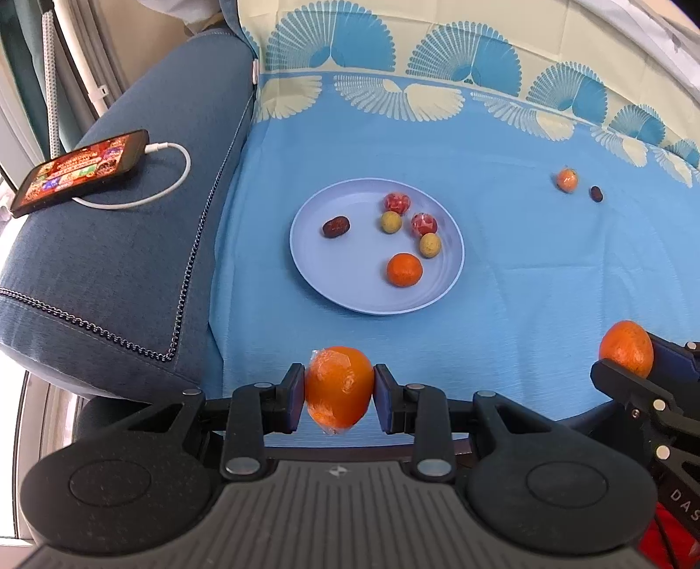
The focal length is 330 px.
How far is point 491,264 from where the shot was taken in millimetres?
371

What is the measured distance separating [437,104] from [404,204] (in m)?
0.34

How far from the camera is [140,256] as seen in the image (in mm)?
239

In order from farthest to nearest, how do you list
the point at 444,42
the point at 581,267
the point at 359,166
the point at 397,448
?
the point at 444,42
the point at 359,166
the point at 581,267
the point at 397,448

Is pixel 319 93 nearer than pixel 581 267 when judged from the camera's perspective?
No

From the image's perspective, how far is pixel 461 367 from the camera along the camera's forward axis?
0.31m

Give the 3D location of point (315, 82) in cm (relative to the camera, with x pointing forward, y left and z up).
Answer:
(57.0, 5.3, 43.1)

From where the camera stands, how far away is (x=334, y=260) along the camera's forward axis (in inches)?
14.42

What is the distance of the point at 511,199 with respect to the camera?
1.422ft

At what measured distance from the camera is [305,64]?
1.784ft

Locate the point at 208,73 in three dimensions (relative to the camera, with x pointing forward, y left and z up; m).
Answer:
(0.394, 0.207, 0.343)

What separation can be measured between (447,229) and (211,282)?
0.28m

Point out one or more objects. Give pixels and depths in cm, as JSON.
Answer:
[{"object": "plate", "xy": [315, 280], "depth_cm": 34.5}]

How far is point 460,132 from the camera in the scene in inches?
20.36

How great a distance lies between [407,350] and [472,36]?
655 millimetres

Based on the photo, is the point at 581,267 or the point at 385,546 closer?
the point at 385,546

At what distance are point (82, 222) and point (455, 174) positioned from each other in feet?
1.59

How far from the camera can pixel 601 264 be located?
36.7cm
